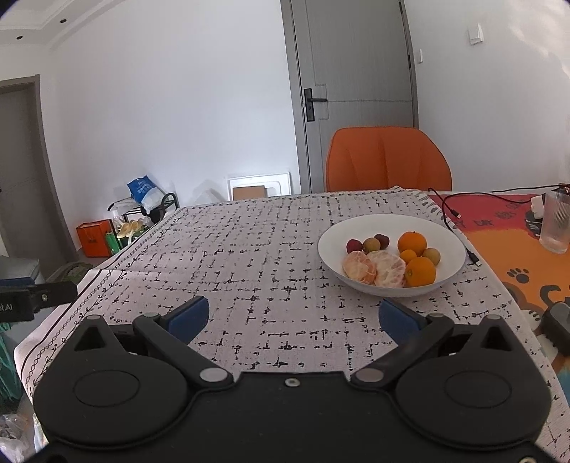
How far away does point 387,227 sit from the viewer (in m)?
0.416

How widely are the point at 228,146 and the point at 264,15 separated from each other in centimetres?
103.2

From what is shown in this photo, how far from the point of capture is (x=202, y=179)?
6.362 feet

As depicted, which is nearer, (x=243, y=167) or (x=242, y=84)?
(x=242, y=84)

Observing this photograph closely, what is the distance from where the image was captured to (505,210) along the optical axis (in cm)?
49.4

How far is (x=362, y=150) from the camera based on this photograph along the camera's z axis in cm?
88.0

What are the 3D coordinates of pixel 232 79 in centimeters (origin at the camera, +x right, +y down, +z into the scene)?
(-42.4, -109.3, 160.4)

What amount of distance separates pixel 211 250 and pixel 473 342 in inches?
17.13

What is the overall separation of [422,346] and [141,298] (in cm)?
38.0

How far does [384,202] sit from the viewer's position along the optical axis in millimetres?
571

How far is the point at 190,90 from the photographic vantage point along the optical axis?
1.646m

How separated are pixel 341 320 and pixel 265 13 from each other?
6.524 feet

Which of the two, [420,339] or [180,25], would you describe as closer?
[420,339]

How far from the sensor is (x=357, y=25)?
136.9 cm

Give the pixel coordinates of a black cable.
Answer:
[454, 212]

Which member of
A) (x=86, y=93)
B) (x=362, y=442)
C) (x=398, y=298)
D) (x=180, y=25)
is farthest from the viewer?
(x=86, y=93)

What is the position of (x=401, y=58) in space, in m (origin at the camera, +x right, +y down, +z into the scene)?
(0.763, -1.238, 1.449)

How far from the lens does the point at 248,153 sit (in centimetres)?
183.4
